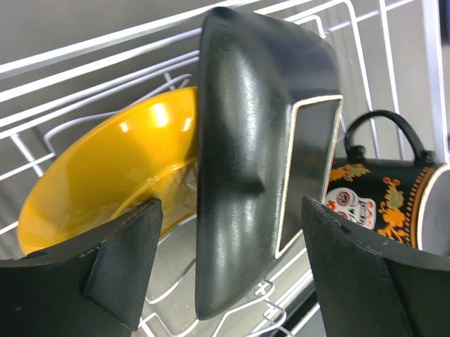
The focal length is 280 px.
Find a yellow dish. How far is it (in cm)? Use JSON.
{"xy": [138, 157], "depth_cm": 12.0}
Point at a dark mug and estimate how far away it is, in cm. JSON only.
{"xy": [397, 198], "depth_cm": 23.9}
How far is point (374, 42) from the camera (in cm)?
38.3
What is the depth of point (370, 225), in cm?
25.4
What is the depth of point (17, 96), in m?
0.179
